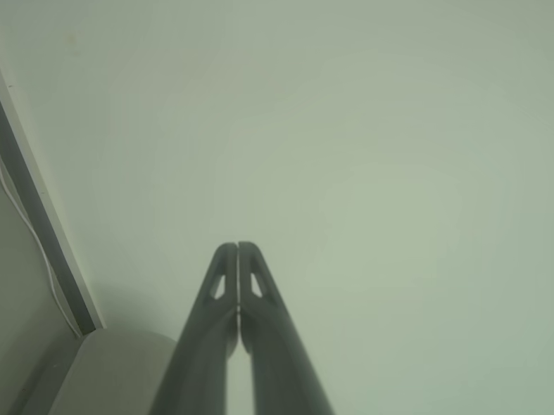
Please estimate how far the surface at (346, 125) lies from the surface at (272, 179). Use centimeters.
17.4 centimeters
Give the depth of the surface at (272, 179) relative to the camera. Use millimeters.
706 millimeters
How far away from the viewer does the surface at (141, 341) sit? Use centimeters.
72.3 centimeters
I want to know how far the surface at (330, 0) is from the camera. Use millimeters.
562 millimeters
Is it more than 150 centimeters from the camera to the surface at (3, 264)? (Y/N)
N
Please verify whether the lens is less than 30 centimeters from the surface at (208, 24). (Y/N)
N
